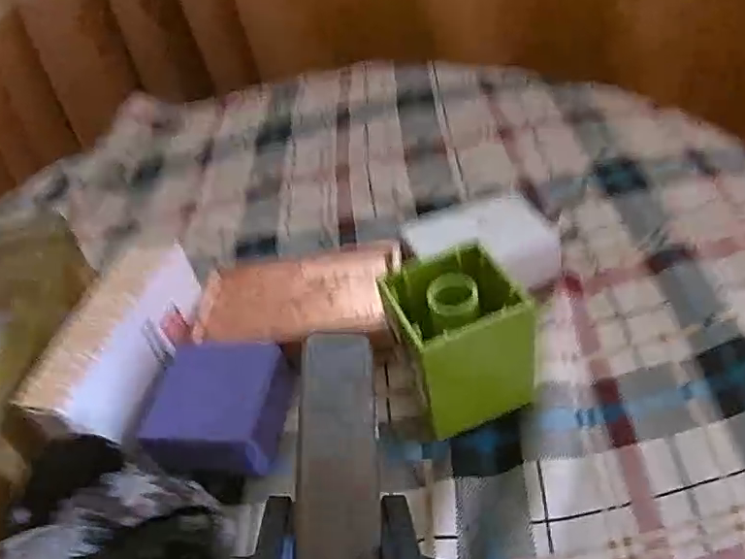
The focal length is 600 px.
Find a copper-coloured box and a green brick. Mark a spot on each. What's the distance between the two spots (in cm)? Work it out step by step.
Copper-coloured box: at (294, 299), depth ≈ 20.1 cm
Green brick: at (464, 343), depth ≈ 14.0 cm
Gap across the image ≈ 4.7 cm
Depth gap = 20.1 - 14.0 = 6.1 cm
Total distance = √(gap across the image² + depth gap²) = √(4.7² + 6.1²) = 7.7 cm
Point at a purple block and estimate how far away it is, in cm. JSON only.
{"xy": [216, 406], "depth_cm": 17.3}
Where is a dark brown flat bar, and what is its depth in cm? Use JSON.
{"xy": [338, 546], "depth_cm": 10.1}
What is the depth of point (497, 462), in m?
0.157
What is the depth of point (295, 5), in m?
0.418
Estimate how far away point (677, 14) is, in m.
0.289
